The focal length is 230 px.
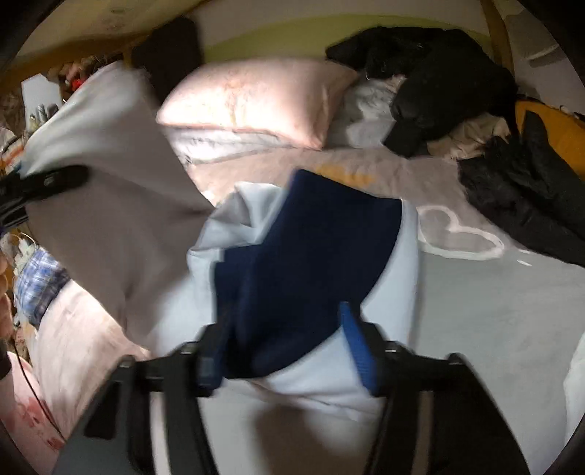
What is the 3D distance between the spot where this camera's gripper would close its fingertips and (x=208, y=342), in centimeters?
6.1

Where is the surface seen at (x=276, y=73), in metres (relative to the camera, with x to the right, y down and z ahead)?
(-0.044, -0.513, 0.514)

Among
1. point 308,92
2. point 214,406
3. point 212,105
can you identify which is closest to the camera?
point 214,406

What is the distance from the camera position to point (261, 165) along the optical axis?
53.9 centimetres

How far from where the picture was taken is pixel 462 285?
0.539 ft

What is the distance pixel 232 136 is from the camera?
637mm

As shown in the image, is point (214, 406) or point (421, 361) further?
point (214, 406)

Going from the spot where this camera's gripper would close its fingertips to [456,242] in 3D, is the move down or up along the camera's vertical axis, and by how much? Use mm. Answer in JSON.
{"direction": "up", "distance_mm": 42}

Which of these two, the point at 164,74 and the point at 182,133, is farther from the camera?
the point at 164,74

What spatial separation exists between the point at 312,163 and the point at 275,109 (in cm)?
20.8

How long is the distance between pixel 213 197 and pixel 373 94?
58.2 cm

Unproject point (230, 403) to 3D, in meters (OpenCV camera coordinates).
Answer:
(-0.041, 0.105, 0.119)

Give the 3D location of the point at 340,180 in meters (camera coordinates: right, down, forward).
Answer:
(0.093, -0.123, 0.398)

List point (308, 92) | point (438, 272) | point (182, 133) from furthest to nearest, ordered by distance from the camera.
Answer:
point (182, 133)
point (308, 92)
point (438, 272)

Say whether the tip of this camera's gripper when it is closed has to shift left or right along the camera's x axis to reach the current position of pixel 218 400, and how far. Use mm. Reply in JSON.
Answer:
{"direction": "left", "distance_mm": 50}

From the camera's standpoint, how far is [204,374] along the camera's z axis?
0.209 ft

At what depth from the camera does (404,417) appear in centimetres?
4.3

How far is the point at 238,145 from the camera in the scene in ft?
2.096

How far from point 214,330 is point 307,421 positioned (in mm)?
86

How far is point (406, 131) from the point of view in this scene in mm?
429

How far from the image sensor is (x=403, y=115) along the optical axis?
416 mm

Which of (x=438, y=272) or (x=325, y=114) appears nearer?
(x=438, y=272)

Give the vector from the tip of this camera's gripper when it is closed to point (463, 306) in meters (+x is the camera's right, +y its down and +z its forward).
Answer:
(0.150, 0.015, 0.019)

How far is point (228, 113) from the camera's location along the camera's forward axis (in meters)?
0.585

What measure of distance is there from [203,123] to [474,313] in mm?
819

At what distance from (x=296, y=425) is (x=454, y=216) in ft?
1.015

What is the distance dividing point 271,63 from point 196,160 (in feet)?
1.371
